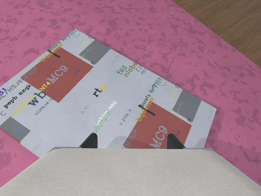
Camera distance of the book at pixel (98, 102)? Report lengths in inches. 6.7 in.
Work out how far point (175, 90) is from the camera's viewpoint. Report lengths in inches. 7.5 in.
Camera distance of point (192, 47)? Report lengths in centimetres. 24.5 cm.
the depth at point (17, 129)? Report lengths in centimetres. 14.5 cm.
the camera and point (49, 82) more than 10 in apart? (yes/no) No.
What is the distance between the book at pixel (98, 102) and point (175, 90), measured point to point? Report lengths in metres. 0.095 m.
